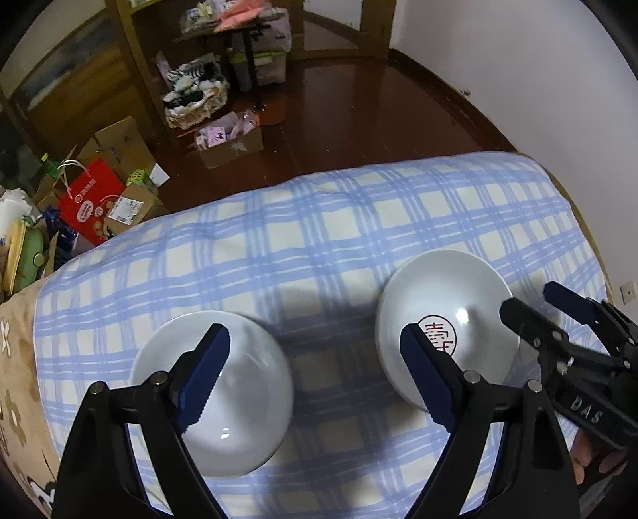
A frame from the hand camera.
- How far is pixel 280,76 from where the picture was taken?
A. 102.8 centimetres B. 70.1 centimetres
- A.
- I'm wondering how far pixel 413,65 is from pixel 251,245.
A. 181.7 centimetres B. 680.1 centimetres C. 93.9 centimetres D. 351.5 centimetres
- A.
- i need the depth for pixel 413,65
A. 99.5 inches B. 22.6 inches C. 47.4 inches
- C.
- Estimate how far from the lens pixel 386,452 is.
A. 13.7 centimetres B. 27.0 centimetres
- A.
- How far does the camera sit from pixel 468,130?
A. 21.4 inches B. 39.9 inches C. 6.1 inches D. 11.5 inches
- B.
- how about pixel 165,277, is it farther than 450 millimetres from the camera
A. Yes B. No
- B.
